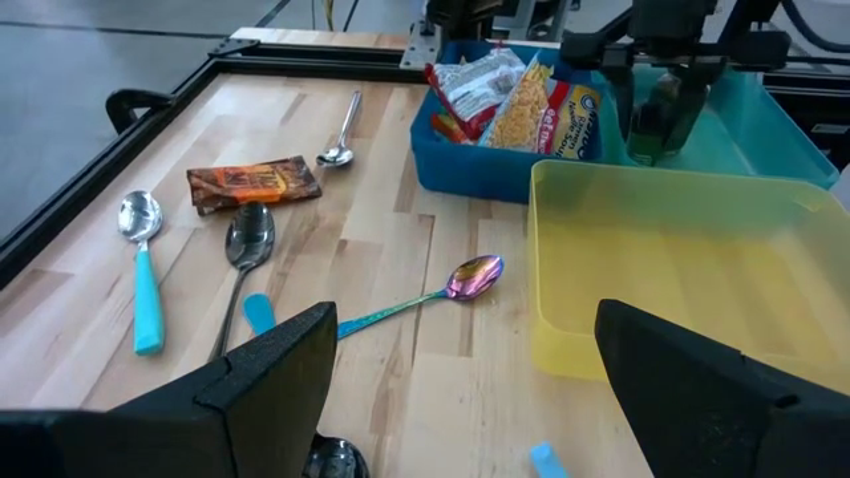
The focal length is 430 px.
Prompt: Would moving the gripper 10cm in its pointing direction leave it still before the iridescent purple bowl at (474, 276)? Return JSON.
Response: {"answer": true}

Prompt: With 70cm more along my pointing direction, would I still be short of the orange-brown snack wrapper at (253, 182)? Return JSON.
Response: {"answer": false}

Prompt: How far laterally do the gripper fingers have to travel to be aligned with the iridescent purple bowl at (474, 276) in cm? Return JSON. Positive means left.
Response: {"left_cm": -2.7}

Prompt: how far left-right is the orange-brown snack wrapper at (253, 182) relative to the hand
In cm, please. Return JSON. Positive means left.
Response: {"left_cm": 19.3}

